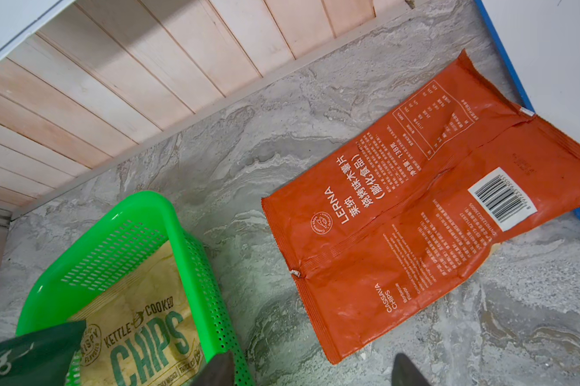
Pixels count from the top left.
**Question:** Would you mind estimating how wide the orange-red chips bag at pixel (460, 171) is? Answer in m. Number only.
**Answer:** 0.186

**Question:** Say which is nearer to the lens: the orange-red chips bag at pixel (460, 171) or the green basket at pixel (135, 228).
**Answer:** orange-red chips bag

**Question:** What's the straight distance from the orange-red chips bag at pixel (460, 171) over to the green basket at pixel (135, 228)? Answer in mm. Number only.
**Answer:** 390

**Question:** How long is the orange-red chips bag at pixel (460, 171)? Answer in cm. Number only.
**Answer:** 29.1

